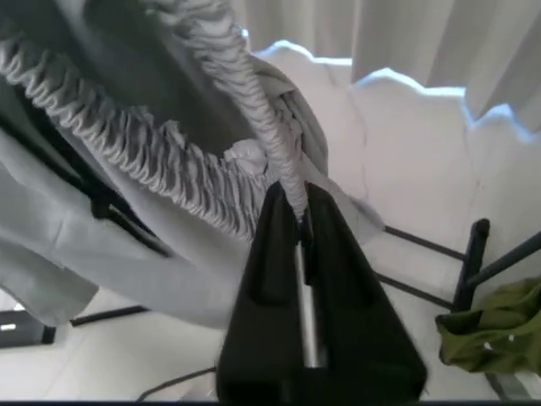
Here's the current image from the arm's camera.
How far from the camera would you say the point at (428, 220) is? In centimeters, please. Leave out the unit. 103.7
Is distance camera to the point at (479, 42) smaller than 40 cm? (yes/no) no
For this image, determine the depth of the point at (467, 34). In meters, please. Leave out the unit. 1.031
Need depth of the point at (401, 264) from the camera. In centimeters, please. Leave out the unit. 99.1
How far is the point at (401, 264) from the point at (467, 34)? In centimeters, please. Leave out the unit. 67.8
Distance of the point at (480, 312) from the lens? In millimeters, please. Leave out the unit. 568
